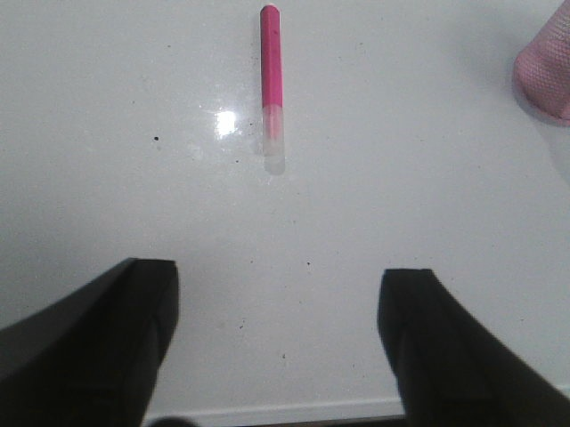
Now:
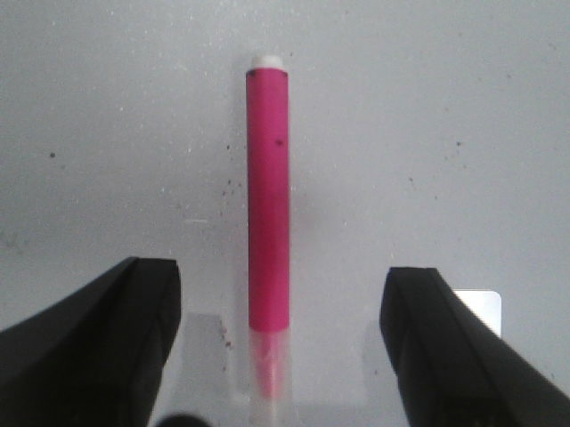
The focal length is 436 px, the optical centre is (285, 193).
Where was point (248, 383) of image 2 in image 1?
[262, 142]
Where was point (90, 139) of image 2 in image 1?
[186, 37]
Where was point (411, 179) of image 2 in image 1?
[341, 53]
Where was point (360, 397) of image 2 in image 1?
[322, 149]
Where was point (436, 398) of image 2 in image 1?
on the gripper
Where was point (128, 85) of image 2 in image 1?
[205, 17]
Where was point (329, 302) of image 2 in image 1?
[304, 105]
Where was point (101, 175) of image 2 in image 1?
[190, 51]
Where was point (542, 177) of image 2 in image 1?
[405, 53]
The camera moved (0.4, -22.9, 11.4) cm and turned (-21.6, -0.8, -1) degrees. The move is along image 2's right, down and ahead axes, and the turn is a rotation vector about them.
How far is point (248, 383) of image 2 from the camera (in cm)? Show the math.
In image 1: (262, 142)
Lens distortion: small
With the camera's turn undone = (262, 142) rotated by (21.6, 0.8, 1) degrees = (268, -42)
Shift in y = -42 − 383 = -425 px
Pixels from centre = -42 − 193 = -235 px
Depth = (focal length × move down − pixels from centre × move ahead) / shift = (436 × (-22.9) − (-235) × 11.4) / (-425) = (-9984.4 − (-2679)) / (-425) = -7305.4 / (-425) = 17.2 cm
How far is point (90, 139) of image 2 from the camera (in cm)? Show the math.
In image 1: (186, 37)
Lens distortion: small
With the camera's turn undone = (186, 37) rotated by (21.6, 0.8, 1) degrees = (173, -191)
Shift in y = -191 − 139 = -330 px
Pixels from centre = -191 − 193 = -384 px
Depth = (focal length × move down − pixels from centre × move ahead) / shift = (436 × (-22.9) − (-384) × 11.4) / (-330) = (-9984.4 − (-4377.6)) / (-330) = -5606.8 / (-330) = 17.0 cm
